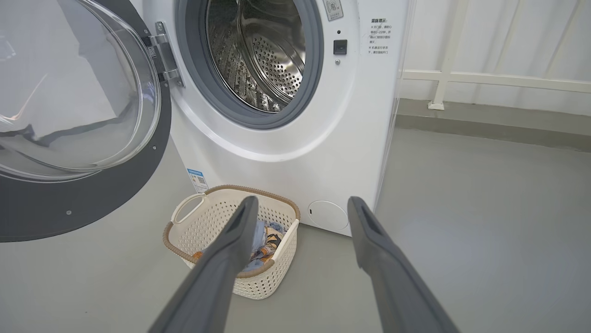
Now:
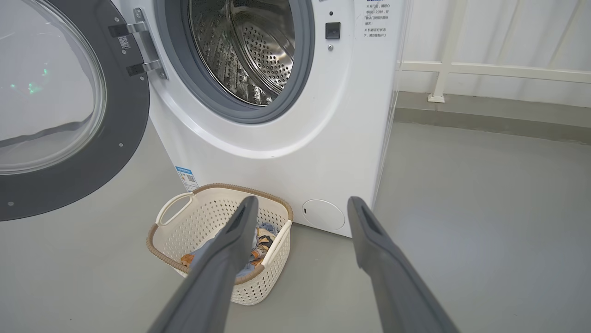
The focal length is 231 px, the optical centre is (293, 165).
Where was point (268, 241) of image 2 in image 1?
[276, 239]
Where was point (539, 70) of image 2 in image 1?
[536, 80]
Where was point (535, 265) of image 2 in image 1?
[529, 265]
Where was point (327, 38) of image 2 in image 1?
[334, 53]
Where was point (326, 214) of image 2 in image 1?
[330, 215]
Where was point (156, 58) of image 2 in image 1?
[174, 67]
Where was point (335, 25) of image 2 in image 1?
[343, 42]
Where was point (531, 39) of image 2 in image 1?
[527, 49]
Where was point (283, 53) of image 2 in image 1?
[290, 63]
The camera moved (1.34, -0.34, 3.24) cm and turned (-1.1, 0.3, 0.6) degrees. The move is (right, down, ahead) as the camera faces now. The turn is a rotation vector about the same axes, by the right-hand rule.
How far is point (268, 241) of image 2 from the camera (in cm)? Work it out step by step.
Same point in image 1: (276, 239)
Lens distortion: small
With the camera's turn undone = (276, 239) rotated by (1.1, -0.3, -0.6) degrees = (276, 234)
Shift in x = 276 - 268 = 8 px, too small to triangulate
Depth by eye ≈ 47.4 cm
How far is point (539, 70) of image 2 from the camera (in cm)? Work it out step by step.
Same point in image 1: (536, 80)
Lens distortion: too large to triangulate
Depth by eye ≈ 79.9 cm
